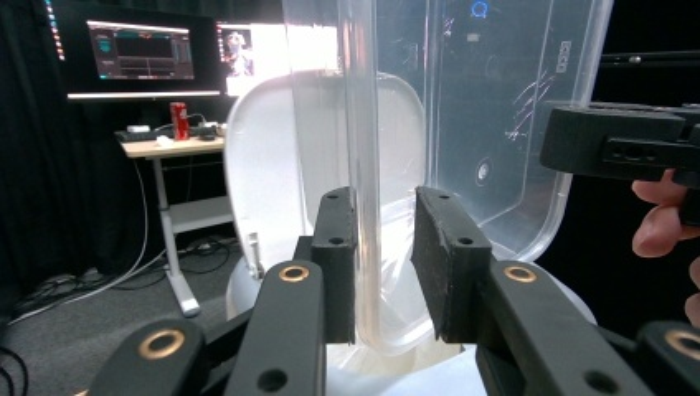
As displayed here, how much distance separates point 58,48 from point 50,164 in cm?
54.6

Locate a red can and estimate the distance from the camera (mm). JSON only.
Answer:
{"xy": [179, 121], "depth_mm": 1395}

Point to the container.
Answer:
(496, 124)

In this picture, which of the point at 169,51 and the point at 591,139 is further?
the point at 169,51

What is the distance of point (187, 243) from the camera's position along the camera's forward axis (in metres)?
2.055

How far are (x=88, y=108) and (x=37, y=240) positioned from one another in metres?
0.665

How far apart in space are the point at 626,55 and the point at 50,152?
221.1 cm

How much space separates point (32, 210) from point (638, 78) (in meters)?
2.386

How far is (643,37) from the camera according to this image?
0.987m

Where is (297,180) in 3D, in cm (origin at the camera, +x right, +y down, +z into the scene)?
(-3.6, -1.2, 24.3)

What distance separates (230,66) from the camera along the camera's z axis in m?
1.728

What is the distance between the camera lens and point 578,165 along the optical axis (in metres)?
0.132

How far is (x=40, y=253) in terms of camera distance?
1.678 metres

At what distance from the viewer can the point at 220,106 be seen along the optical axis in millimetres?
1841

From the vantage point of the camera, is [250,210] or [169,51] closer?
[250,210]

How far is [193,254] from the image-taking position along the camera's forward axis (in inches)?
80.18

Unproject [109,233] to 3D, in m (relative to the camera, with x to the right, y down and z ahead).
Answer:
(-1.197, 0.173, 1.770)

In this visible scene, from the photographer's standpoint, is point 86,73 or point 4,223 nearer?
point 86,73

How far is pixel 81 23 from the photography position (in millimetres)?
1364
